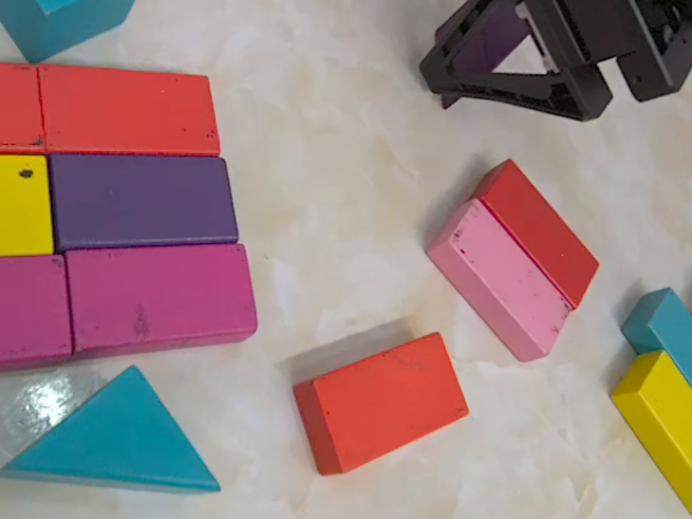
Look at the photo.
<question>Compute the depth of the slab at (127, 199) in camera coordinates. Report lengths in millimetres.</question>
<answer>about 227 mm</answer>
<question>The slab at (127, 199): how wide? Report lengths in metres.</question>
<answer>about 0.028 m</answer>
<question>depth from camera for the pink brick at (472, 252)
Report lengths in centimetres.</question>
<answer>about 28.1 cm</answer>
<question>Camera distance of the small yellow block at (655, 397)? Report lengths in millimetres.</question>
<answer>about 302 mm</answer>
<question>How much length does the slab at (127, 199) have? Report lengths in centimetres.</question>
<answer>about 5.9 cm</answer>
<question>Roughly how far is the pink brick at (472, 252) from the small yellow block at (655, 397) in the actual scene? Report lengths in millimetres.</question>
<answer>about 105 mm</answer>
